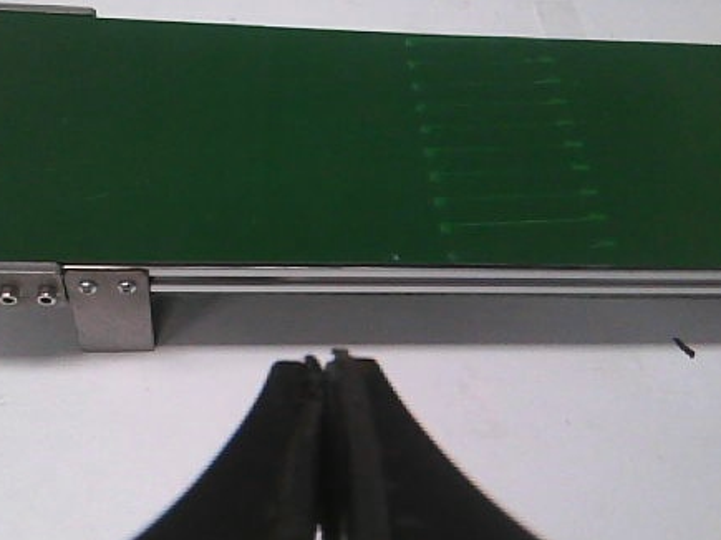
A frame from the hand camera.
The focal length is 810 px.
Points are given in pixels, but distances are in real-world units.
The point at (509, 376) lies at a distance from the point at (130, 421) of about 0.182m.
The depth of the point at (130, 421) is 0.365m.
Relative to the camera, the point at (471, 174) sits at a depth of 0.383m.
